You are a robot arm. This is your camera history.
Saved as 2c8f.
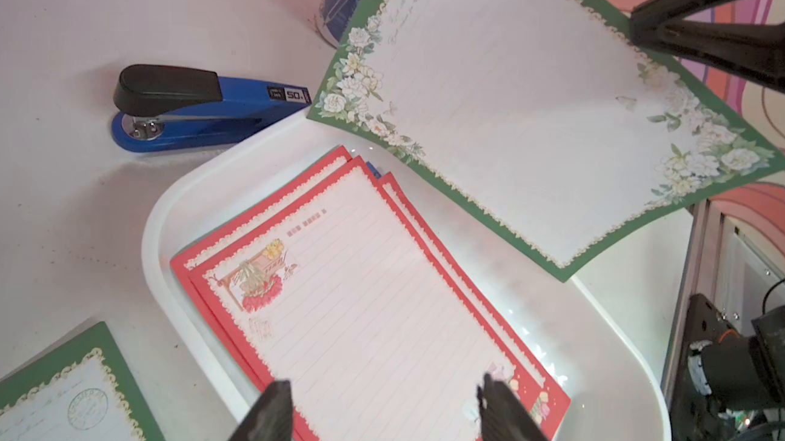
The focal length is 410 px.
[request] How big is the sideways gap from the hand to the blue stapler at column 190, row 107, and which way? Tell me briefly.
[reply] Should be 5.6 in left.
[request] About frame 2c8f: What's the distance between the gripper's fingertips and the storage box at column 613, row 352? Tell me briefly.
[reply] 12.5 in, roughly.
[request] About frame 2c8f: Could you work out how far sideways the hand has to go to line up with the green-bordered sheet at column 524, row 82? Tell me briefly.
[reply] About 3.4 in right.
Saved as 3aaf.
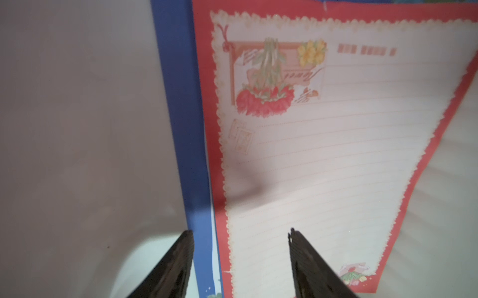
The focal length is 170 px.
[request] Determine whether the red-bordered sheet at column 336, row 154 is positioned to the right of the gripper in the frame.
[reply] Yes
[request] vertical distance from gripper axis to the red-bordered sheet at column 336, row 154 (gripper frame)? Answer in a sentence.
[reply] Shift 1.2 in up to line up.
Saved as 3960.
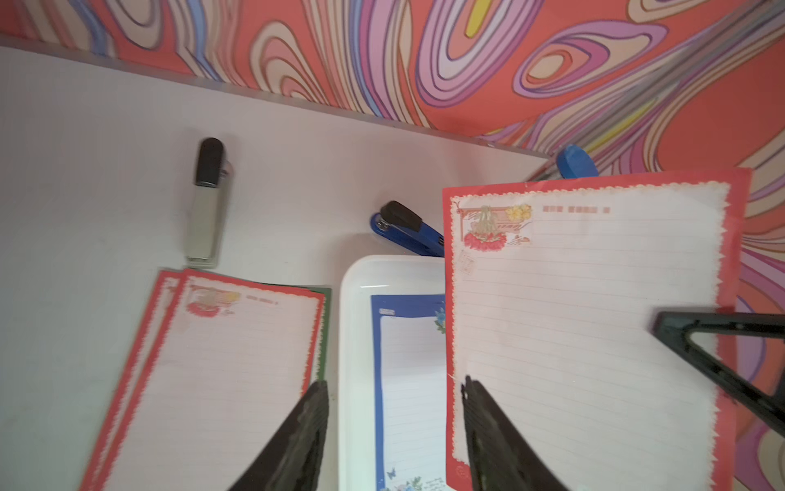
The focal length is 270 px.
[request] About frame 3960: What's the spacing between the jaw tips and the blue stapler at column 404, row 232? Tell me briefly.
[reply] 14.2 in in a straight line.
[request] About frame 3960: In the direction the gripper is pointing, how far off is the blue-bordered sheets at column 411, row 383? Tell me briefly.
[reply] Approximately 7.8 in.
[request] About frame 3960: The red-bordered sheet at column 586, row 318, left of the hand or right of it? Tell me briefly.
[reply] Looks like right.
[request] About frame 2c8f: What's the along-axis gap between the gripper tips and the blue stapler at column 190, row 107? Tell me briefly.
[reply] 8.9 in more.
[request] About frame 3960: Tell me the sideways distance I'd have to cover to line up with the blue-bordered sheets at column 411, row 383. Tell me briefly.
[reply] 1.0 in right, roughly.
